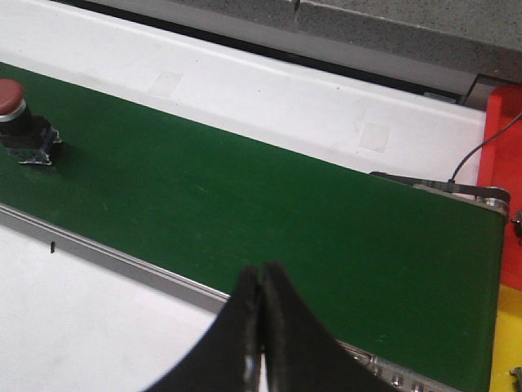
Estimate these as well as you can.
[INFO] forward reach from the fingertips to the red plastic tray at x=501, y=157: 33.5 centimetres
